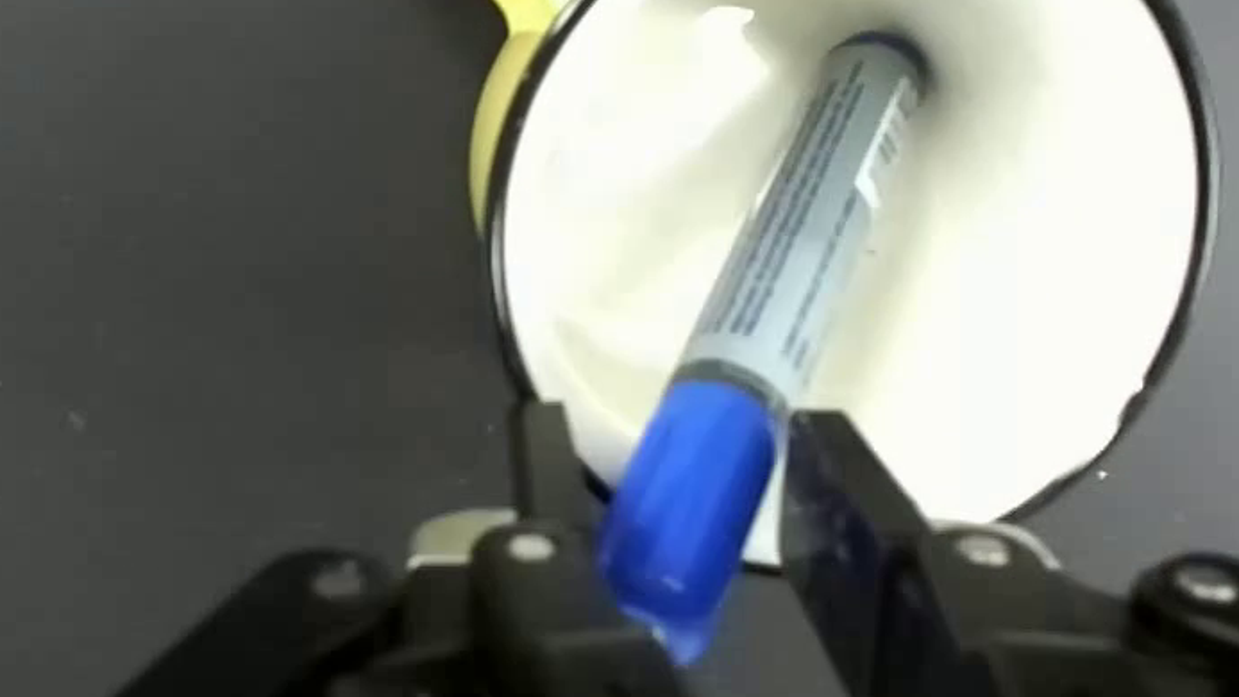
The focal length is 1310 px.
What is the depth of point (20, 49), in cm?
24.1
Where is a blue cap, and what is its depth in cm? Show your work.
Location: (687, 499)
Opposite edges: (619, 486), (744, 539)
Apparent size = √((744 - 619)² + (539 - 486)²) = 136 px
Actual size ≈ 1.7 cm
Distance from the camera = focal length · actual size / apparent size = 1310 · 1.7 / 136 = 16.4 cm
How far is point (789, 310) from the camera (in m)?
0.178
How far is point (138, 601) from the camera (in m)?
0.271
